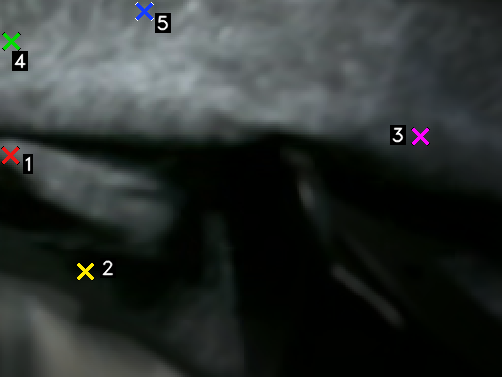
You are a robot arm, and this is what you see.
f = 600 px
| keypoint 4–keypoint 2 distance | 4.8 centimetres |
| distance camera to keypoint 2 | 11.4 centimetres |
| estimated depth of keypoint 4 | 11.5 centimetres |
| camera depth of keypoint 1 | 10.2 centimetres |
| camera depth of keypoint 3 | 10.5 centimetres |
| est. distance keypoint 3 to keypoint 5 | 5.6 centimetres |
